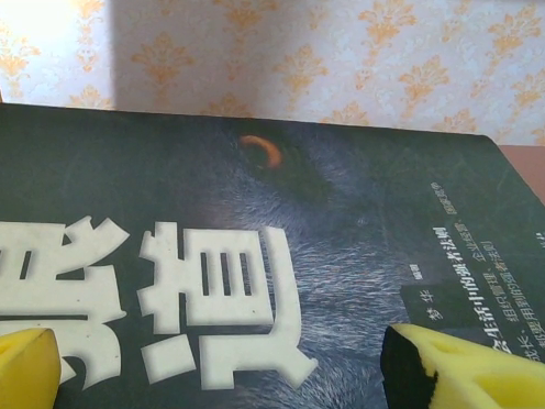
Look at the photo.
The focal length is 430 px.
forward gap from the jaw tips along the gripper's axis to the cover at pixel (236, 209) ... 5.2 centimetres
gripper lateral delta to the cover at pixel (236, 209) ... 0.4 centimetres to the right
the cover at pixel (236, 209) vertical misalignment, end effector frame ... 0.6 centimetres up
